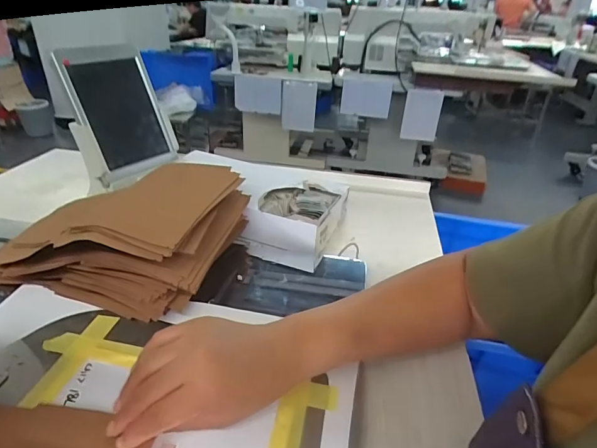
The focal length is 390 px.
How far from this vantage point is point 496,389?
50.6cm

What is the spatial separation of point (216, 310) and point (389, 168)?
2424 mm

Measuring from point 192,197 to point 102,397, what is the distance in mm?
319

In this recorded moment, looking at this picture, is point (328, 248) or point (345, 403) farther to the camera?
point (328, 248)

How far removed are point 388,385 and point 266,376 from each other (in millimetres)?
154

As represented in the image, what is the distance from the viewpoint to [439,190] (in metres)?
2.699

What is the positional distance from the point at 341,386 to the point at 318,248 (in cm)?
23.1

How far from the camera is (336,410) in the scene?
33.8cm

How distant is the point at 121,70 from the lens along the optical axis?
2.172ft

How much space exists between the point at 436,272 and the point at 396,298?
0.054 metres

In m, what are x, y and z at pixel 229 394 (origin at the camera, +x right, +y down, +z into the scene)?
(-0.051, 0.124, 0.287)

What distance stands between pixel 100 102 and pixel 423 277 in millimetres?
545

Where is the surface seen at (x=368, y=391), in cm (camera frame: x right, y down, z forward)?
(6.9, 16.5, 38.5)

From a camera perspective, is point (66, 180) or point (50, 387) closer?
point (50, 387)

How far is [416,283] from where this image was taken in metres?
0.397

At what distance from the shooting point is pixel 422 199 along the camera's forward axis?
74.3 cm

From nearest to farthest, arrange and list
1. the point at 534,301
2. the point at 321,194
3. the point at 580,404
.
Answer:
the point at 580,404 → the point at 534,301 → the point at 321,194

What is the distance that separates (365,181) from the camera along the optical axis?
0.755 metres

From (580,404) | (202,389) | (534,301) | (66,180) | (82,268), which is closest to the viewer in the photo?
(580,404)

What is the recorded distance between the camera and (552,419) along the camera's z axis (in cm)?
21.0

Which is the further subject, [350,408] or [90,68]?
[90,68]

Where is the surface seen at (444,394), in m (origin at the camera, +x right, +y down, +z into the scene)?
(0.144, 0.168, 0.389)

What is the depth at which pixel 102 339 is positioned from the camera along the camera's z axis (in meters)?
0.389
